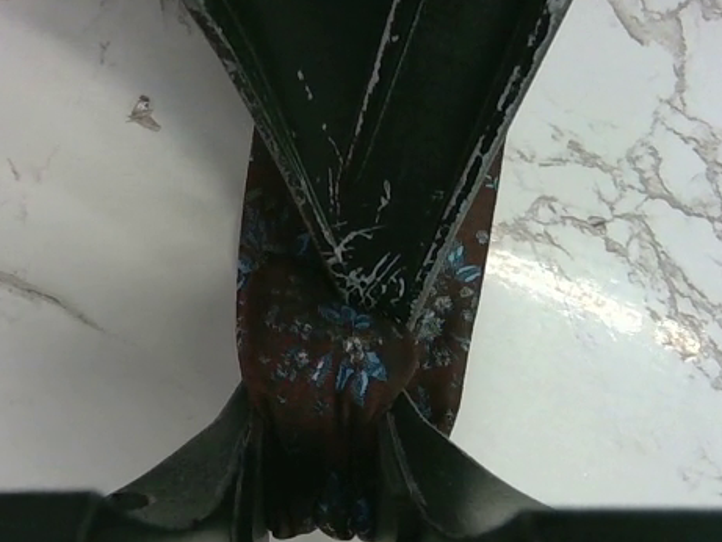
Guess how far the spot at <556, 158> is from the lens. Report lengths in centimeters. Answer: 16.5
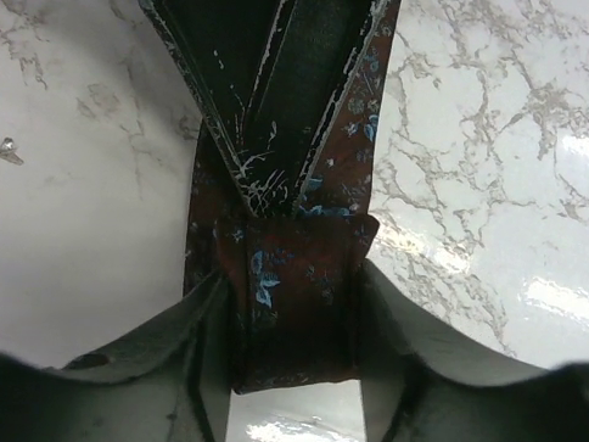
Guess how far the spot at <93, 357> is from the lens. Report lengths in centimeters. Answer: 7.8
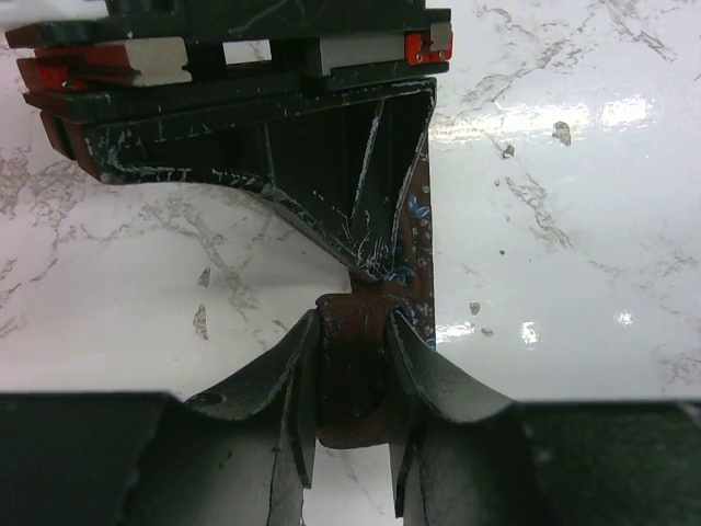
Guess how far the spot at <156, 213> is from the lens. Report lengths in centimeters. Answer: 20.1
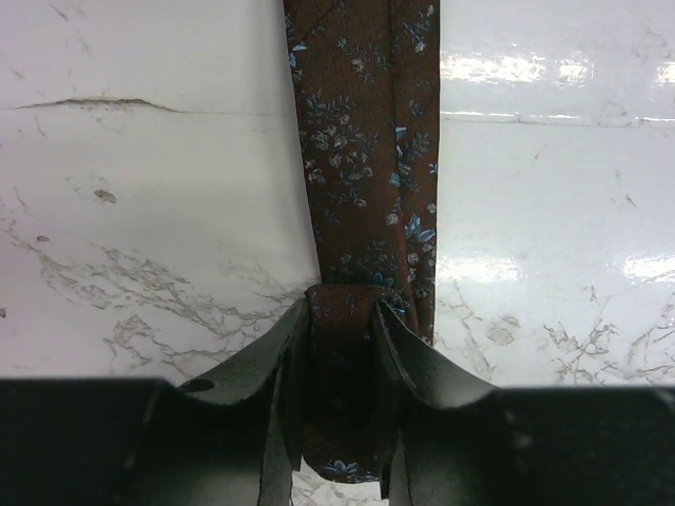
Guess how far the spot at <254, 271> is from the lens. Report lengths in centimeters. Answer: 15.2
